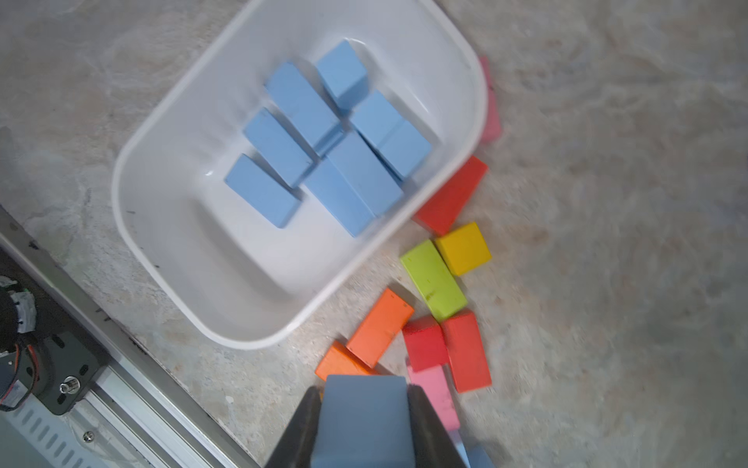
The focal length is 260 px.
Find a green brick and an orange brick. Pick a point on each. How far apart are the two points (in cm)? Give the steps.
Green brick: pixel (429, 273), depth ~ 21.9 cm
Orange brick: pixel (390, 312), depth ~ 22.1 cm
Gap in the image plane ~ 4.5 cm
Depth gap = 22.1 - 21.9 = 0.2 cm
Distance = sqrt(gap in the image plane**2 + depth gap**2) = sqrt(4.5**2 + 0.2**2) = 4.5 cm
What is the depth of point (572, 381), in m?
0.230
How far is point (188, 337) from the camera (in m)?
0.250
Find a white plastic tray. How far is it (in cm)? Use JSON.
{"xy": [245, 275], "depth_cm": 24.3}
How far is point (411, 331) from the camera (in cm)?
21.1
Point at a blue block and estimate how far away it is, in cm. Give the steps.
Pixel: (364, 436)
Edge pixels: (318, 421), (410, 421)
Apparent span = 410 - 318 = 92 px
True span ~ 2.6 cm
Distance = focal length * true span / apparent span = 260 * 2.6 / 92 = 7.3 cm
